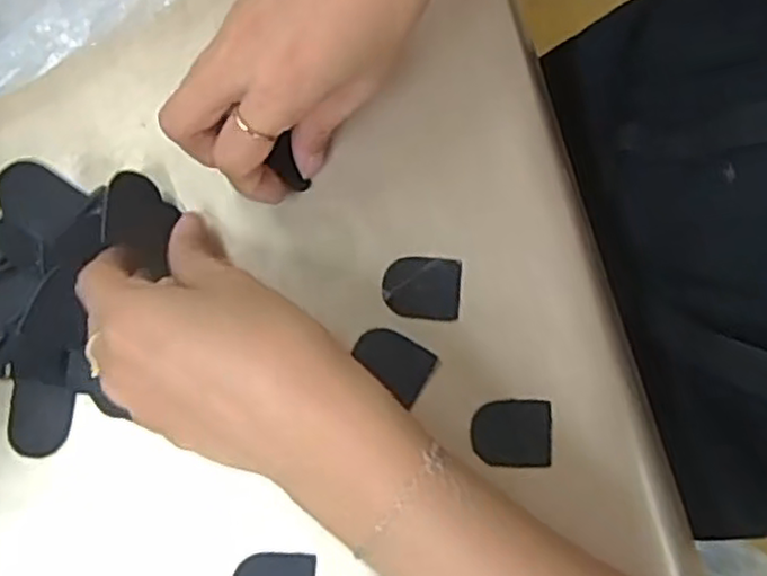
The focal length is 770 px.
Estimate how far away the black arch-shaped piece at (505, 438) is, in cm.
33.0
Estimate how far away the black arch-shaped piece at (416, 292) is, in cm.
34.3
